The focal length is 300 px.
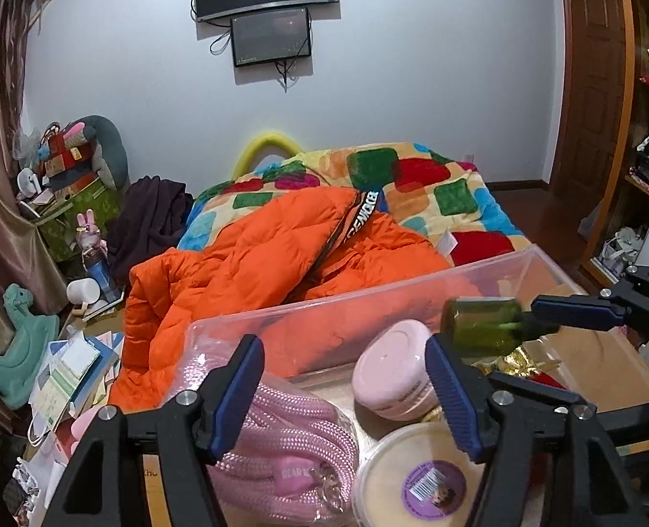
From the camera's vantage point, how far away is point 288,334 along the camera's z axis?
174 mm

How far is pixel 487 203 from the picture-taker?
0.629 metres

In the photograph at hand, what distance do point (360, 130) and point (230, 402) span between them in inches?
68.29

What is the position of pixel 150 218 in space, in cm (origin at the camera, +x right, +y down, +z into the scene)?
(-52.7, -13.4, 77.4)

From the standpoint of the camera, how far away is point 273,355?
0.600 ft

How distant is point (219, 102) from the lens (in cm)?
135.8

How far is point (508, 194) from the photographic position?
6.239ft

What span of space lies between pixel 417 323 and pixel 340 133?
1.626m

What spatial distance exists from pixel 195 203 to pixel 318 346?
0.928m

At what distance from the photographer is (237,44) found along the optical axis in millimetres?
1129

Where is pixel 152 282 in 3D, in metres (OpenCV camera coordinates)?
(-0.221, 0.024, 0.333)

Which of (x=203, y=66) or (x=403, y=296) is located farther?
(x=203, y=66)

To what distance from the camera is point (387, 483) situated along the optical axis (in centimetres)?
9.6

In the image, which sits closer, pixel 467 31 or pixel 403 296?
pixel 403 296

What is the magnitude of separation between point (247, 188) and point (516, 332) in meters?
0.839

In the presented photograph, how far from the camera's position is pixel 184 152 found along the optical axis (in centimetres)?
147.1

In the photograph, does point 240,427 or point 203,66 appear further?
point 203,66

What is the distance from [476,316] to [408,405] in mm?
63

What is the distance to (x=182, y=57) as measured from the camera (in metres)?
1.153

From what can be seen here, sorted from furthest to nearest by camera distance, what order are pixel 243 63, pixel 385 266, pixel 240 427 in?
pixel 243 63, pixel 385 266, pixel 240 427

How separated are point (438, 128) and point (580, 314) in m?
1.855

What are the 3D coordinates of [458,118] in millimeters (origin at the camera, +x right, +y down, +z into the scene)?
(848, -943, 1603)

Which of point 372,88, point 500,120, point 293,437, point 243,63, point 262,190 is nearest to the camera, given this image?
point 293,437
